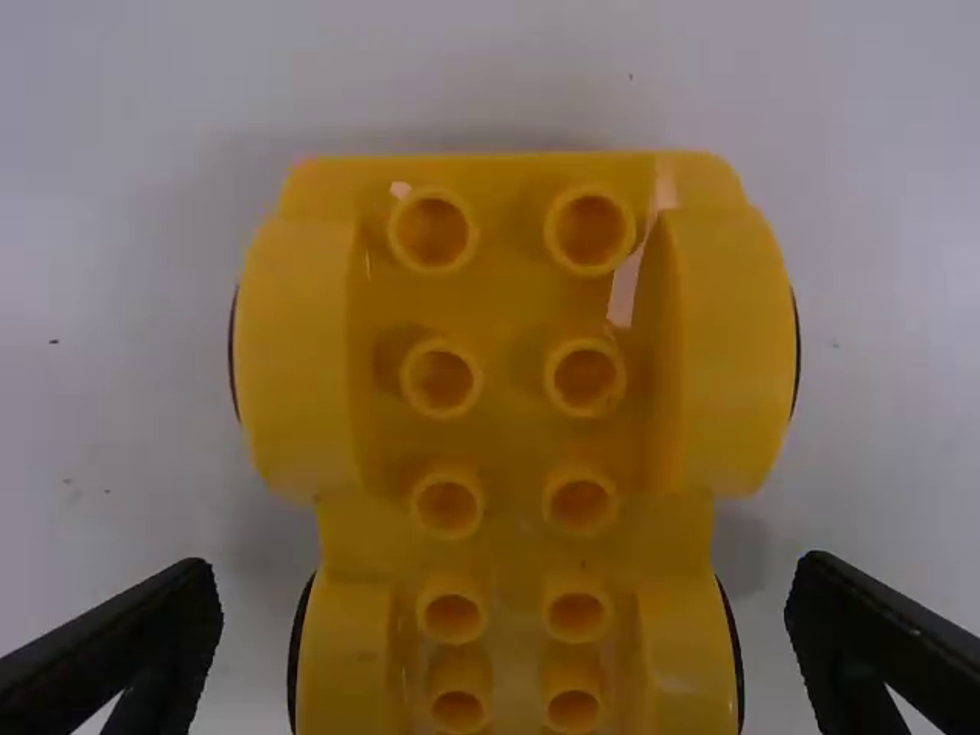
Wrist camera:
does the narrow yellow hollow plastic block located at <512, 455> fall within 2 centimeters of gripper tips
No.
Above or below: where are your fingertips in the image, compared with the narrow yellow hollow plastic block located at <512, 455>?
Below.
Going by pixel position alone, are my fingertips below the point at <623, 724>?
No.
